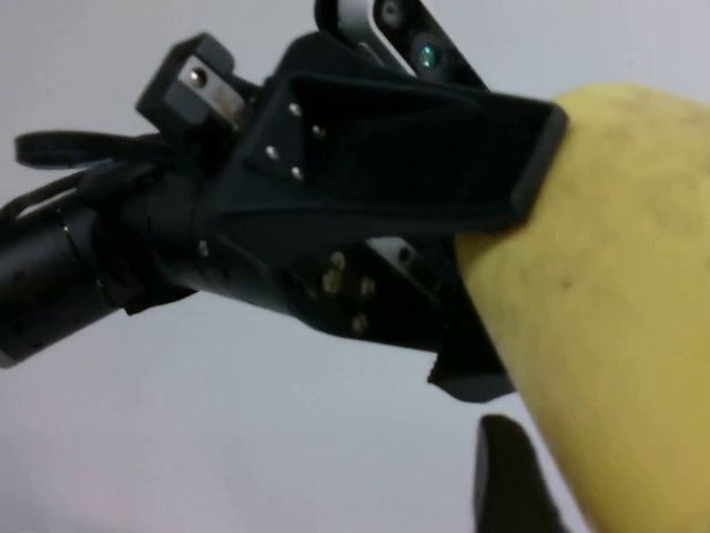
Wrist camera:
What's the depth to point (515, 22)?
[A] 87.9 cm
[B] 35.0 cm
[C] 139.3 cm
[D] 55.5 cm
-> D
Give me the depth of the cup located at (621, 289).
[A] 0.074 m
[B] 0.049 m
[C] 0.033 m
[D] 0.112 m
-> D
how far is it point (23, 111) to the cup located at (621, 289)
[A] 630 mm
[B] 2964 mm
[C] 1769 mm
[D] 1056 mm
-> A
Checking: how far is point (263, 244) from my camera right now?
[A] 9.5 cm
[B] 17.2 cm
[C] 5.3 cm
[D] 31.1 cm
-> B
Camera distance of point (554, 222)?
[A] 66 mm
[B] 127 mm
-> B
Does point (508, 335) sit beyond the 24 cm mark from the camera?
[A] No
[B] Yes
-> A
